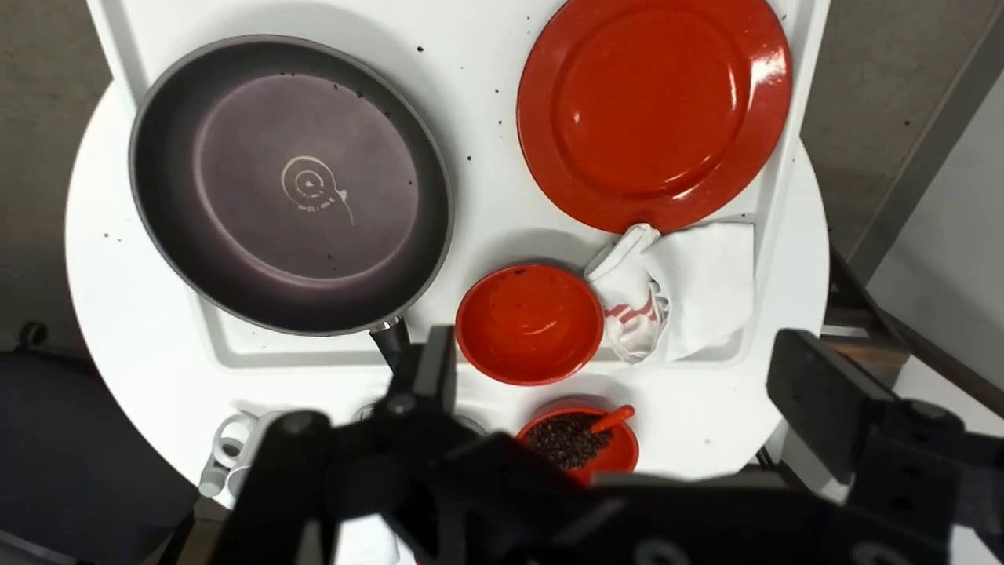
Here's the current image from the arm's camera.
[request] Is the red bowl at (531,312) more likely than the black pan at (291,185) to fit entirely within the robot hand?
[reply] yes
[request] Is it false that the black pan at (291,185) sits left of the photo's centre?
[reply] no
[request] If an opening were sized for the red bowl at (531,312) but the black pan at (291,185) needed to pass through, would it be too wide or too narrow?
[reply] too narrow
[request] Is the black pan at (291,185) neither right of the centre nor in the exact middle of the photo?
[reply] yes
